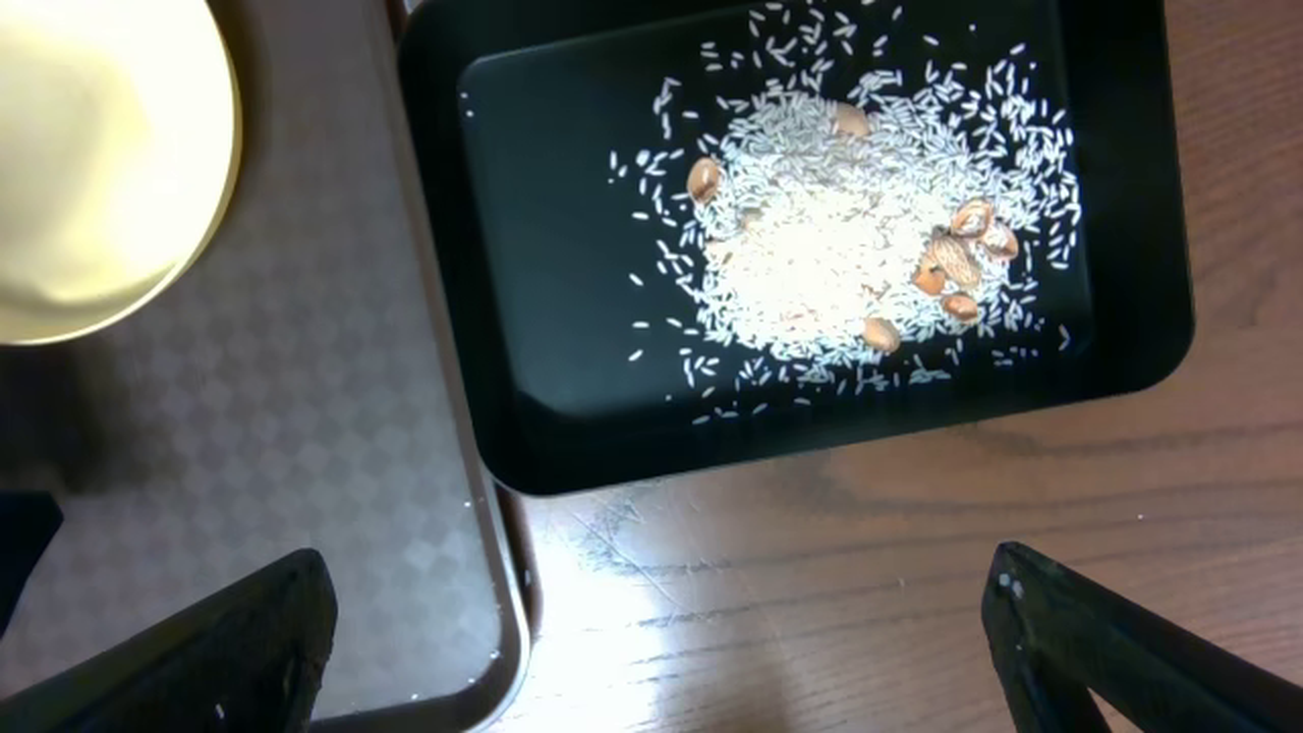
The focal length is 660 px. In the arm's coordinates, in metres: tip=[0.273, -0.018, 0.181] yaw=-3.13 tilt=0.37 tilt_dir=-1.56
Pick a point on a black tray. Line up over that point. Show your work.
Black tray: at (554, 68)
Where the gripper would land: (646, 418)
Gap right in the image ≈ -0.039 m
Gap up in the image ≈ 0.145 m
Image right, in the arm's axes = (cos(yaw), sin(yaw)) = (cos(-3.13), sin(-3.13)) = (-1.000, -0.012)
Image up, in the arm's axes = (-sin(yaw), cos(yaw)) = (0.012, -1.000)
Move = gap right × image right + gap up × image up = -0.039 × (-1.000, -0.012) + 0.145 × (0.012, -1.000) = (0.041, -0.145) m
Target = tip + move = (0.273, -0.018) + (0.041, -0.145) = (0.314, -0.163) m
Length of the move = √(0.041² + (-0.145)²) = 0.151 m
Lined up to begin with (within 0.02 m)? 0.151 ≥ 0.02, so no
